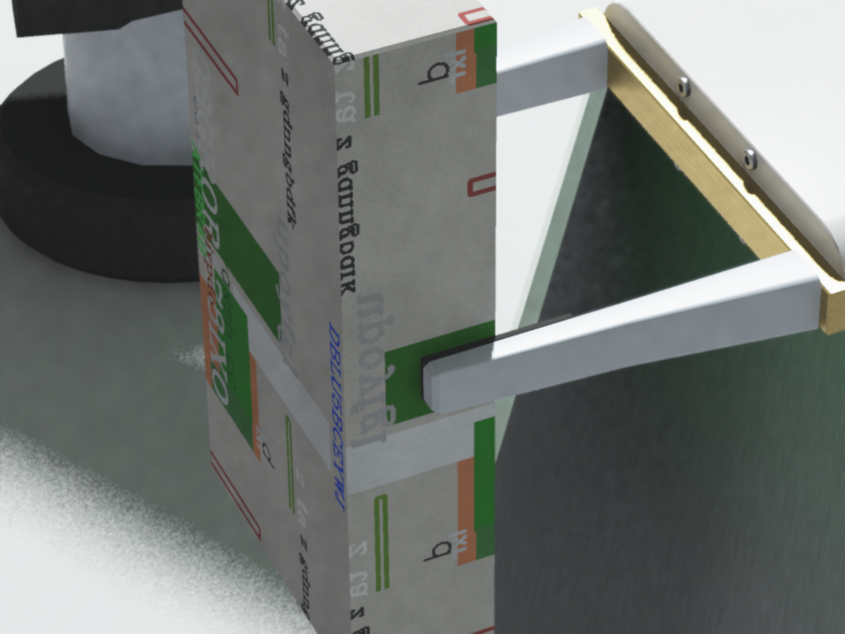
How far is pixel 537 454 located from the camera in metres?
2.443

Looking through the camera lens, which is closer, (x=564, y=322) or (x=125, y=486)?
(x=564, y=322)

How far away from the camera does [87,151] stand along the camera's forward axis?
4.249ft

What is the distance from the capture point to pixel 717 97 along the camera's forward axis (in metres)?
0.853

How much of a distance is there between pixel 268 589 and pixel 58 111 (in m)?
0.279

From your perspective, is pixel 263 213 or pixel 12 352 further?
pixel 12 352

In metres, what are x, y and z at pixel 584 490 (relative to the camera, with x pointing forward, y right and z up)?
(2.404, 0.112, -0.120)

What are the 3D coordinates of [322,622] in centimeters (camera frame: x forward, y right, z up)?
(85.2, -2.4, -7.5)

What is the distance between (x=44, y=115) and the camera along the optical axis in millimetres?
1319

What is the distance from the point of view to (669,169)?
279.3cm

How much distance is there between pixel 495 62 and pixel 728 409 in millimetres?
1757

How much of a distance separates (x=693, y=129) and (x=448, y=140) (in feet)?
0.391

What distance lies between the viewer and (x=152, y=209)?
4.140 ft

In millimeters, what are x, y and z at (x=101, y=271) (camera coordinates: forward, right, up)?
(1279, -118, 17)

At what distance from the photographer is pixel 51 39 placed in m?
1.452

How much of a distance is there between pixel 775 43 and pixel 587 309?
68.49 inches

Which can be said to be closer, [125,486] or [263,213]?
[263,213]

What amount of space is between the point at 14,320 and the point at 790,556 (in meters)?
1.156

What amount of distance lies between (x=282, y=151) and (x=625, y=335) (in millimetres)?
90

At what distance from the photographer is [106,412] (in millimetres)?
1206

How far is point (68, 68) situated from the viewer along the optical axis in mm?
1291
